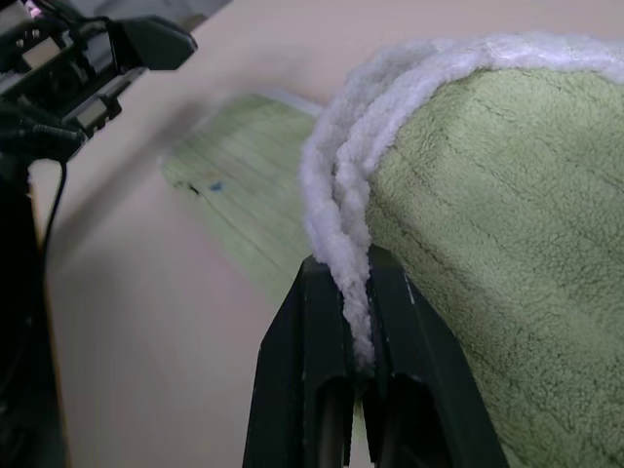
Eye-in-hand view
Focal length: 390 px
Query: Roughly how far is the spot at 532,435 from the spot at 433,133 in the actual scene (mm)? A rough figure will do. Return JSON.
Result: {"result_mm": 75}
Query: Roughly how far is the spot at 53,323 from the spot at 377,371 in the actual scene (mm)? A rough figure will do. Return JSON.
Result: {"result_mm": 289}
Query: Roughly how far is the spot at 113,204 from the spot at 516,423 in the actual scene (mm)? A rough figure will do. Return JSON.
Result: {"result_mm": 334}
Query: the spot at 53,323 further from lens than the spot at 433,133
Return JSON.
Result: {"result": true}
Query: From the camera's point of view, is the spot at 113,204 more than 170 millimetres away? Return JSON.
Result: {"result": true}
